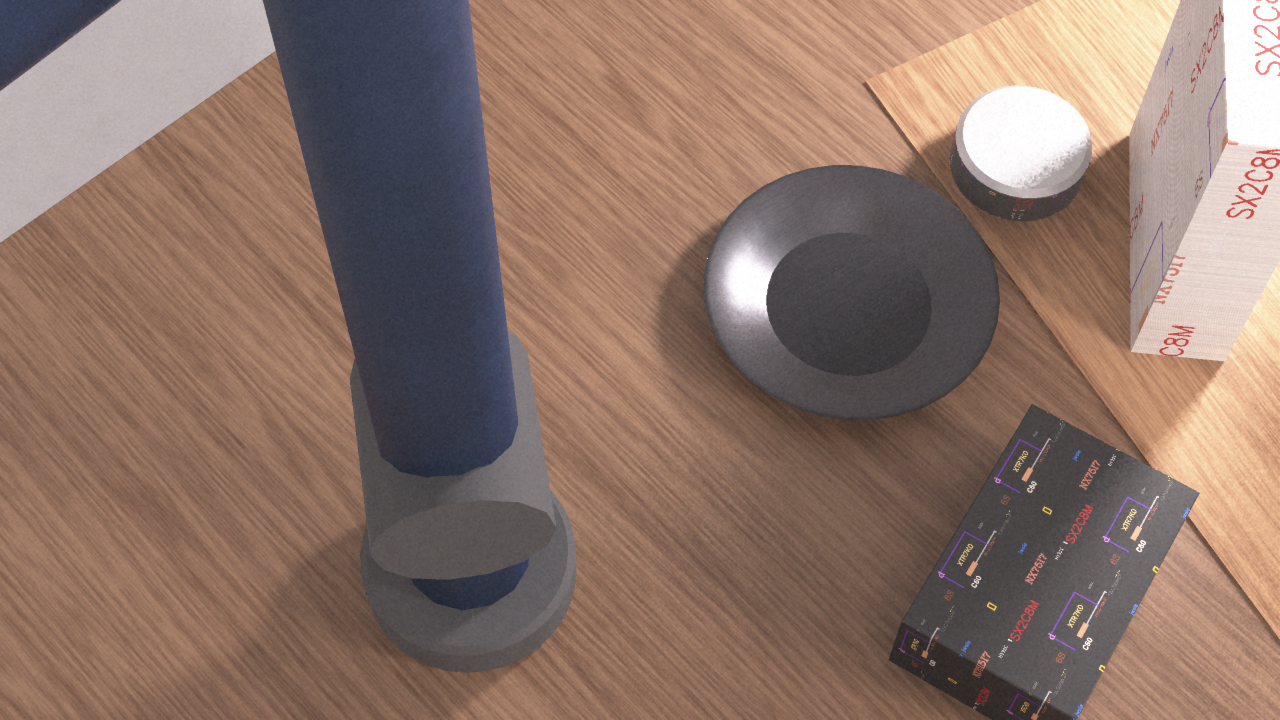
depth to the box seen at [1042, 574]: 43.3 inches.
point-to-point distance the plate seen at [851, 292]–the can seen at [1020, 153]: 5.4 inches.
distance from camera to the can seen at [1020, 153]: 49.6 inches.
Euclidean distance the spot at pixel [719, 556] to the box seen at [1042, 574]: 7.3 inches.
